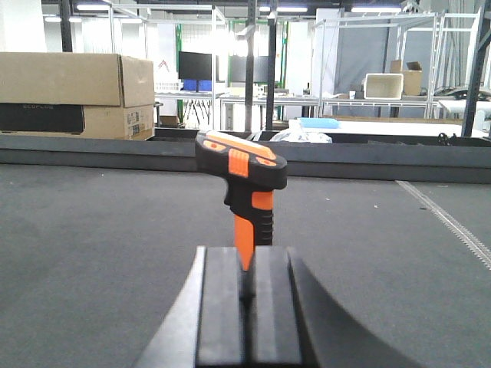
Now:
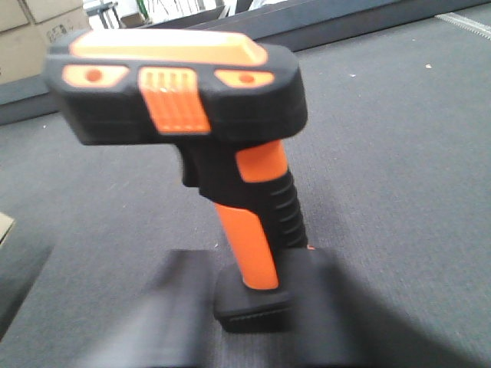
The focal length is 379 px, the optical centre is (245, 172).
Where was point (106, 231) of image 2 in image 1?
[147, 240]
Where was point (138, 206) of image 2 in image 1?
[170, 233]
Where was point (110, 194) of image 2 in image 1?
[151, 223]
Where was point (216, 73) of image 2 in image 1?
[256, 157]
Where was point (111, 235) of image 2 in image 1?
[151, 243]
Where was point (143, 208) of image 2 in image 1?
[173, 234]
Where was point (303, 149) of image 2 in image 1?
[282, 229]
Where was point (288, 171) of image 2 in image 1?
[272, 209]
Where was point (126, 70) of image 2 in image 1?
[225, 147]
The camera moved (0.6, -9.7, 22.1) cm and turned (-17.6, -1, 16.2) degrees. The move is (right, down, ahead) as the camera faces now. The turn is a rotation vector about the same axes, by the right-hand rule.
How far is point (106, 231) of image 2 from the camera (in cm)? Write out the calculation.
In image 1: (147, 240)
Lens distortion: small
Corrected for the turn = (147, 240) rotated by (17.6, 1, -16.2) degrees = (162, 147)
Disparity in y = 147 - 231 = -84 px
Pixels from centre = 147 - 172 = -25 px
Depth = (focal length * move down - pixels from centre * move ahead) / disparity = (379 * (-9.7) - (-25) * 22.1) / (-84) = (-3676.3 - (-552.5)) / (-84) = -3123.8 / (-84) = 37.2 cm
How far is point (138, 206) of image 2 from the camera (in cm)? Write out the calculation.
In image 1: (170, 233)
Lens distortion: small
Corrected for the turn = (170, 233) rotated by (17.6, 1, -16.2) degrees = (181, 135)
Disparity in y = 135 - 206 = -71 px
Pixels from centre = 135 - 172 = -37 px
Depth = (focal length * move down - pixels from centre * move ahead) / disparity = (379 * (-9.7) - (-37) * 22.1) / (-71) = (-3676.3 - (-817.7)) / (-71) = -2858.6 / (-71) = 40.3 cm
